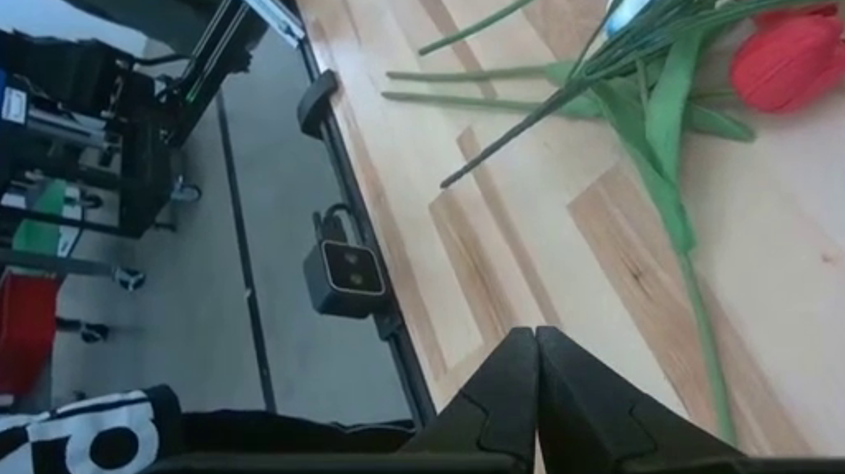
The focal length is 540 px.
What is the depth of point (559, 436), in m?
0.083
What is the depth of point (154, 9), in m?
1.394
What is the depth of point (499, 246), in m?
0.332
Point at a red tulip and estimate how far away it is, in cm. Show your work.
Location: (794, 55)
Edge pixels: (764, 14), (816, 100)
Apparent span = √((816 - 764)² + (100 - 14)²) = 100 px
Actual span ≈ 4.2 cm
Depth = focal length × actual span / apparent span = 540 × 4.2 / 100 = 22.7 cm
